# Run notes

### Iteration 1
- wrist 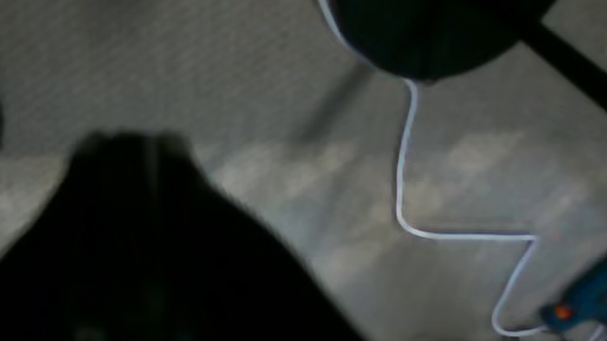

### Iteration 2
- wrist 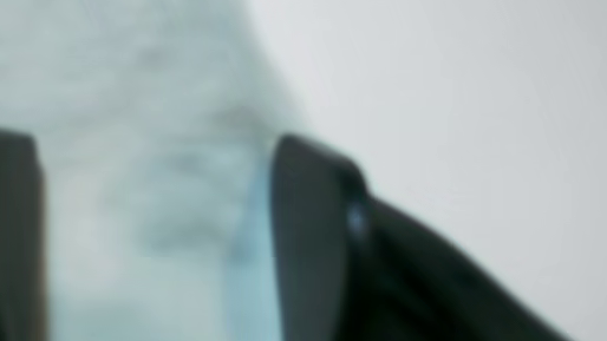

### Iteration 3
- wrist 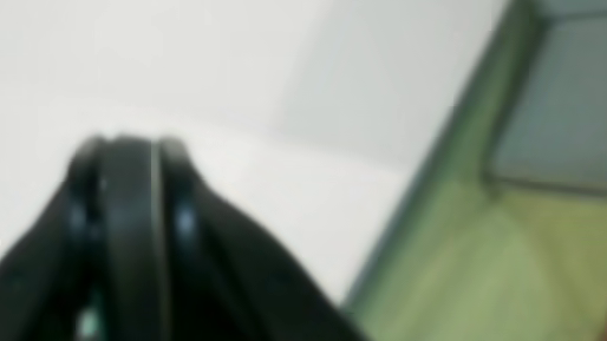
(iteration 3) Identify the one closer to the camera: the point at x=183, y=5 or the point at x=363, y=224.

The point at x=183, y=5.

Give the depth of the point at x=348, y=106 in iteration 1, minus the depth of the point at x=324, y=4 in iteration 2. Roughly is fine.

65 centimeters.

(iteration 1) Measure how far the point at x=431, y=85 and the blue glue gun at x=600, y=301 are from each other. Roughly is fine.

~55 centimeters.

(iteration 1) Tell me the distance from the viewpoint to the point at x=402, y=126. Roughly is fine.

~82 centimeters.

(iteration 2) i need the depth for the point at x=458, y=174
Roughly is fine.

~14 centimeters.

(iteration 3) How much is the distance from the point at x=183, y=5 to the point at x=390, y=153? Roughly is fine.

~15 centimeters.

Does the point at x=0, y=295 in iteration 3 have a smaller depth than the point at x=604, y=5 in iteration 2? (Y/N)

Y.

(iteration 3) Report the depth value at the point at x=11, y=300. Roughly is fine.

~7 centimeters.

